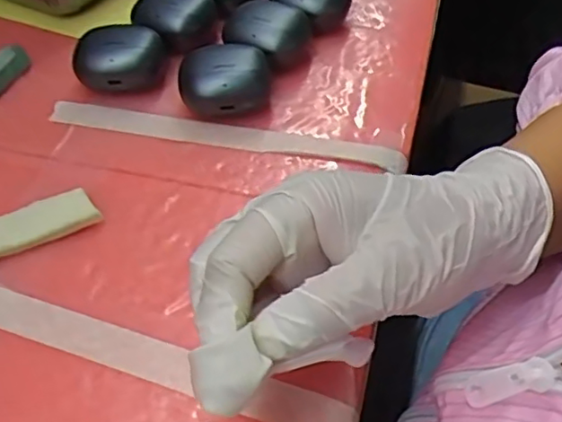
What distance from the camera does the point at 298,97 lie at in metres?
0.387

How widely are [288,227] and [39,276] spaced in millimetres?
158

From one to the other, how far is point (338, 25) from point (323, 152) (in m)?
0.122

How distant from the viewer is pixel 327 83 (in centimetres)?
39.6

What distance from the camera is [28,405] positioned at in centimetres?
25.8

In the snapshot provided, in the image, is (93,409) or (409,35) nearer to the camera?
(93,409)

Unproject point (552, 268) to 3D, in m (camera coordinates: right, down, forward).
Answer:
(0.115, 0.024, 0.253)

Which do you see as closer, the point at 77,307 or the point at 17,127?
the point at 77,307

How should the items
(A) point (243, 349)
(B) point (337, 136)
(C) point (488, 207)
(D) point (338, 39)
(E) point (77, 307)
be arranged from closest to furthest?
(A) point (243, 349)
(C) point (488, 207)
(E) point (77, 307)
(B) point (337, 136)
(D) point (338, 39)

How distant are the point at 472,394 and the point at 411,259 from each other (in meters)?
0.052

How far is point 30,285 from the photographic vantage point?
295mm

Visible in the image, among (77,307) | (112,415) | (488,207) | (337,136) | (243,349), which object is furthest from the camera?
(337,136)

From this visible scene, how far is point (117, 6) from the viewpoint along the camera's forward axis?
0.441 m

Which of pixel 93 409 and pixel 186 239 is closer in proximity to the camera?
pixel 93 409

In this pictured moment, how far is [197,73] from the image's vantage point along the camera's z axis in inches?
14.14

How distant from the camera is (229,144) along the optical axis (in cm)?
35.9

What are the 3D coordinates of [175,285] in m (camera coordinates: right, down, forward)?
(-0.052, 0.037, 0.294)

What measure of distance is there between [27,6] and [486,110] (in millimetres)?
435

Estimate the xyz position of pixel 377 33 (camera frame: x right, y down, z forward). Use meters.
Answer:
(0.069, -0.127, 0.431)

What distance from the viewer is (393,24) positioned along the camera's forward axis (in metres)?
0.445

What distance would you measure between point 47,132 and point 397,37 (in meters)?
0.249

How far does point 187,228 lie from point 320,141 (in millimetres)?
98

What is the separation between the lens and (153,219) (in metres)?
0.321
